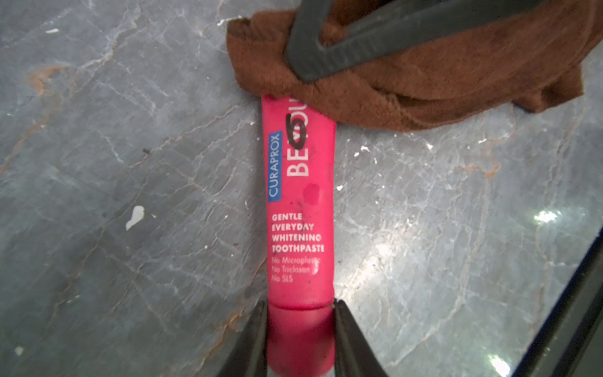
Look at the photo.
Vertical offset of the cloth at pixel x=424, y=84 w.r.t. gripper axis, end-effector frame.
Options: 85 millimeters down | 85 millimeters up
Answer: 85 millimeters up
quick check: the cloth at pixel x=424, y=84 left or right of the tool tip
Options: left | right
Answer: right
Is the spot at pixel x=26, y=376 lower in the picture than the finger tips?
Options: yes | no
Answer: yes
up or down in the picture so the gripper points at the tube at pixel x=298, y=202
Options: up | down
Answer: up
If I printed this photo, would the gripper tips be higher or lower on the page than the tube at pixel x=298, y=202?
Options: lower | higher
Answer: lower
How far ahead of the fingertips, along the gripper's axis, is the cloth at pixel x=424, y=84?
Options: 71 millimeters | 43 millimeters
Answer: 43 millimeters
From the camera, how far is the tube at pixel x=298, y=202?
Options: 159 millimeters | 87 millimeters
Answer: 87 millimeters
